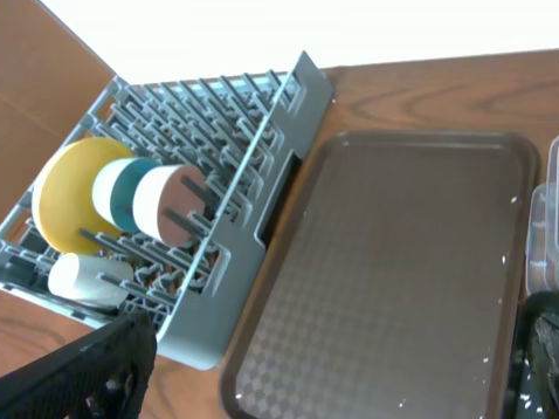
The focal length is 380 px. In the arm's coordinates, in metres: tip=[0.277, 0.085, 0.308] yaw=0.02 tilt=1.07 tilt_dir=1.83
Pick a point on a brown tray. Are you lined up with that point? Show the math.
Brown tray: pixel (375, 336)
Going straight down, the gripper lands: below the image
Gap right in the image: about -0.090 m
Gap up in the image: about 0.091 m
Image right, in the arm's axes = (cos(yaw), sin(yaw)) = (cos(0.02), sin(0.02)) = (1.000, 0.020)
Image up, in the arm's axes = (-sin(yaw), cos(yaw)) = (-0.020, 1.000)
Move = gap right * image right + gap up * image up = -0.090 * (1.000, 0.020) + 0.091 * (-0.020, 1.000) = (-0.092, 0.089) m
Goal = tip + move = (0.277, 0.085) + (-0.092, 0.089) = (0.185, 0.174) m
Distance to move = sqrt((-0.092)^2 + 0.089^2) = 0.128 m
Lined up (within 0.02 m)? 0.128 >= 0.02, so no
